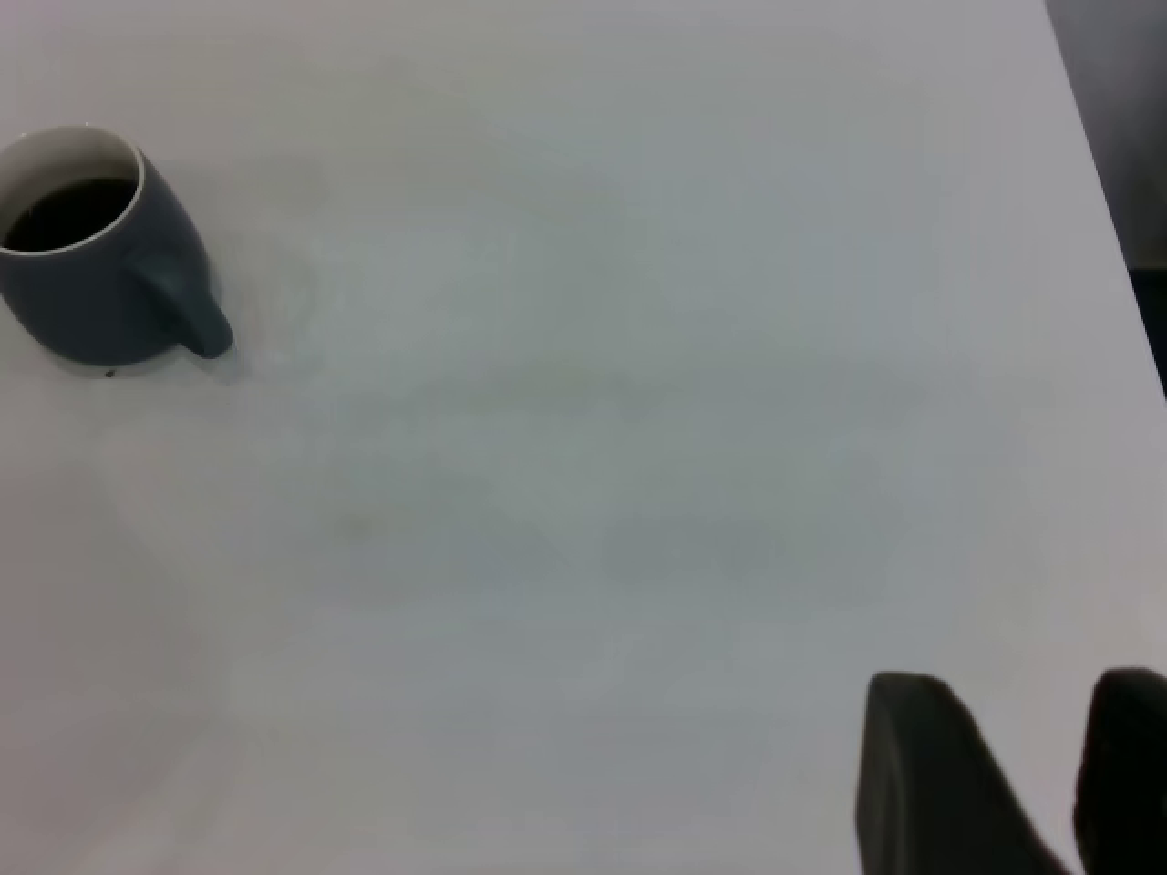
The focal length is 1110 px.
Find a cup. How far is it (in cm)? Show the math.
Pixel: (92, 274)
Opposite edges: (100, 129), (121, 365)
Apparent span = √((121 - 100)² + (365 - 129)²) = 237 px
Actual span ≈ 11.2 cm
Depth = focal length · actual span / apparent span = 1110 · 11.2 / 237 = 52.5 cm
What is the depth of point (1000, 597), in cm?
50.3
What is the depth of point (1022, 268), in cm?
59.7
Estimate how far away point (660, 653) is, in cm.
48.7
